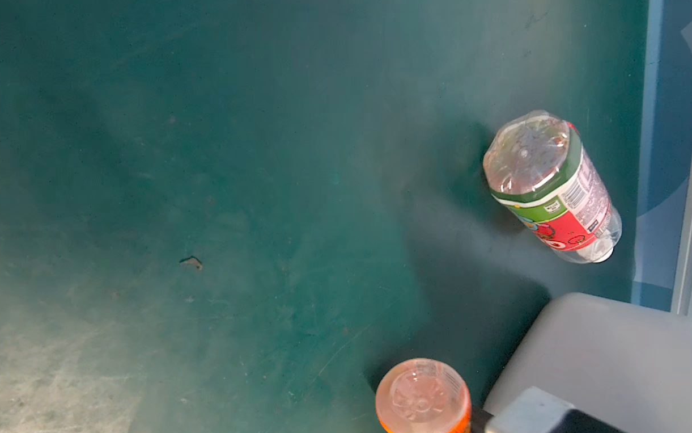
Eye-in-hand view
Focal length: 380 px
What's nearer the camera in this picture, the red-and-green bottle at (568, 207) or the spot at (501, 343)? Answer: the red-and-green bottle at (568, 207)
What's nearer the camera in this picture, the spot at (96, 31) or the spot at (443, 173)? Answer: the spot at (96, 31)
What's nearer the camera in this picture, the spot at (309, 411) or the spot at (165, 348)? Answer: the spot at (165, 348)
